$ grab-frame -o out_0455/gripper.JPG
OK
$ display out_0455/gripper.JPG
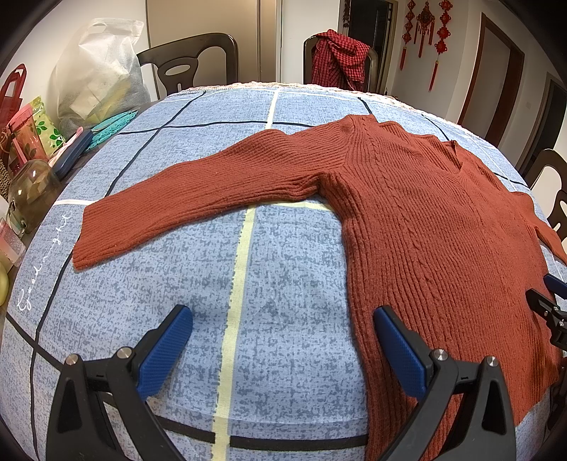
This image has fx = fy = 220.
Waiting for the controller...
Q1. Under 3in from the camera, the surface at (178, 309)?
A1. nope

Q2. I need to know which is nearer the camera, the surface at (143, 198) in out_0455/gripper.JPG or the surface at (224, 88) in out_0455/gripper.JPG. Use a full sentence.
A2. Of the surface at (143, 198) in out_0455/gripper.JPG and the surface at (224, 88) in out_0455/gripper.JPG, the one in front from the camera's view is the surface at (143, 198) in out_0455/gripper.JPG.

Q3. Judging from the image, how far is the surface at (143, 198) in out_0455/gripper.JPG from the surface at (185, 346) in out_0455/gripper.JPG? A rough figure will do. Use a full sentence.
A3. The surface at (143, 198) in out_0455/gripper.JPG and the surface at (185, 346) in out_0455/gripper.JPG are 5in apart.

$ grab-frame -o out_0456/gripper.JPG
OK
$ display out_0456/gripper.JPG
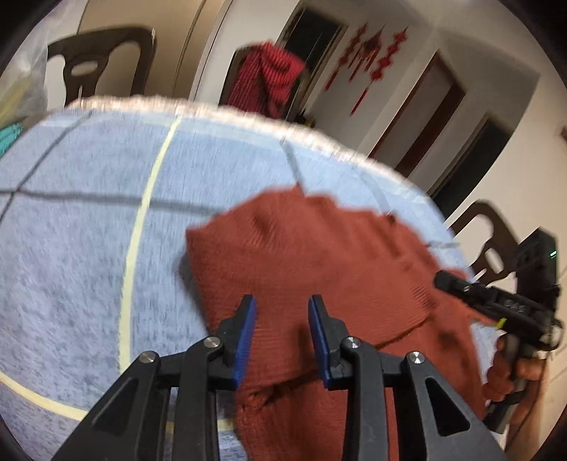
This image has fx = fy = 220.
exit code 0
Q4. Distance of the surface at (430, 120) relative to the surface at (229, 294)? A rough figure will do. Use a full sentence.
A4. A string stretched from the surface at (229, 294) to the surface at (430, 120) would measure 129in.

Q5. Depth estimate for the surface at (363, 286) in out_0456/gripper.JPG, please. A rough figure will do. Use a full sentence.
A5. Relative to the camera, the surface at (363, 286) in out_0456/gripper.JPG sits at a depth of 7in.

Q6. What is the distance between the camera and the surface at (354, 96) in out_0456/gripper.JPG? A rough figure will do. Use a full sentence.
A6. The distance between the lens and the surface at (354, 96) in out_0456/gripper.JPG is 83in.

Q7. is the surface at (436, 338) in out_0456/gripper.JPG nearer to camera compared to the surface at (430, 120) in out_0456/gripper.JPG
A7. yep

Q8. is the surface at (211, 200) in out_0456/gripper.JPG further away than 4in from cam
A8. yep

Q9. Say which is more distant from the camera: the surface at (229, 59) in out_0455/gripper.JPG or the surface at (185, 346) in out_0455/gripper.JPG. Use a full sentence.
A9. Seen from the camera, of the surface at (229, 59) in out_0455/gripper.JPG and the surface at (185, 346) in out_0455/gripper.JPG the further one is the surface at (229, 59) in out_0455/gripper.JPG.

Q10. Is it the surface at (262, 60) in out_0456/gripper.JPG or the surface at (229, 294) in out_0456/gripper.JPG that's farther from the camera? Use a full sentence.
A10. In terms of distance to the camera, between the surface at (262, 60) in out_0456/gripper.JPG and the surface at (229, 294) in out_0456/gripper.JPG the larger belongs to the surface at (262, 60) in out_0456/gripper.JPG.

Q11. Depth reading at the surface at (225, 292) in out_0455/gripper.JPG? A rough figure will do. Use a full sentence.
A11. From where the picture was taken, the surface at (225, 292) in out_0455/gripper.JPG is about 5in away.

